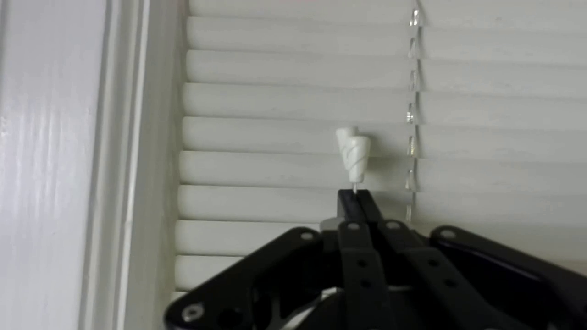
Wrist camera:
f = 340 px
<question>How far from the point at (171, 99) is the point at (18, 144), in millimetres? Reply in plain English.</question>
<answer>The vector from the point at (18, 144) to the point at (171, 99) has a length of 71 millimeters.</answer>
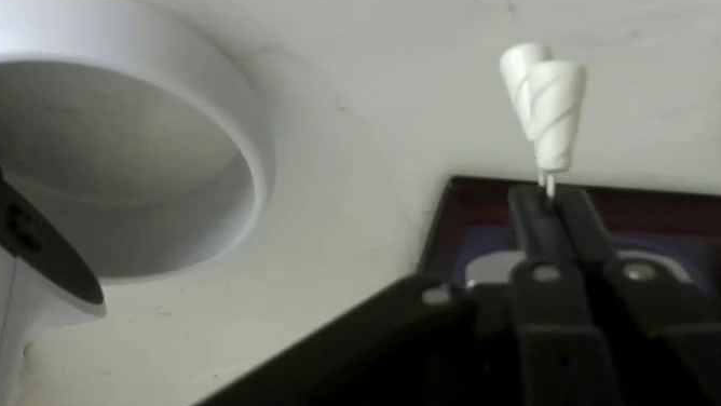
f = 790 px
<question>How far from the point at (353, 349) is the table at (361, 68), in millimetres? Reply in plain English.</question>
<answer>The vector from the table at (361, 68) to the point at (353, 349) has a length of 109 millimeters.</answer>
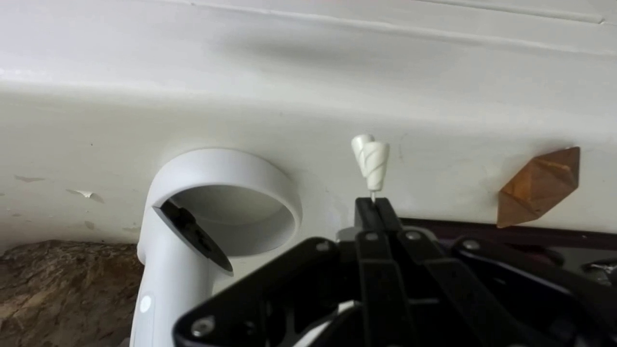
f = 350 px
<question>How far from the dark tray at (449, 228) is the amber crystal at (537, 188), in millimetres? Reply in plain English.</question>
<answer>The vector from the amber crystal at (537, 188) to the dark tray at (449, 228) has a length of 70 millimeters.</answer>
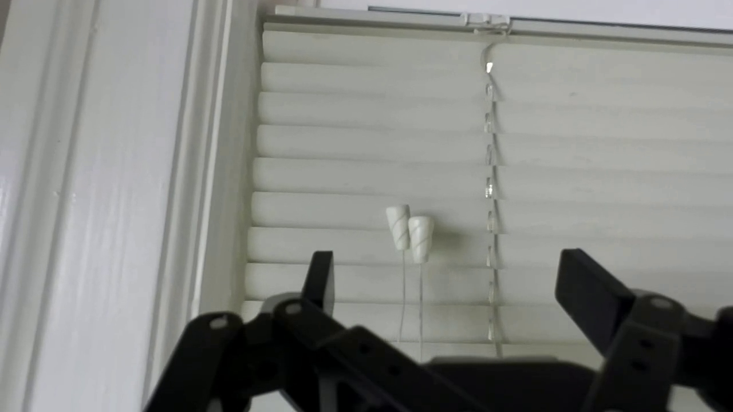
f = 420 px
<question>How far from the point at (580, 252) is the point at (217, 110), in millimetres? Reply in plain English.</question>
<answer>The vector from the point at (217, 110) to the point at (580, 252) has a length of 177 millimeters.</answer>
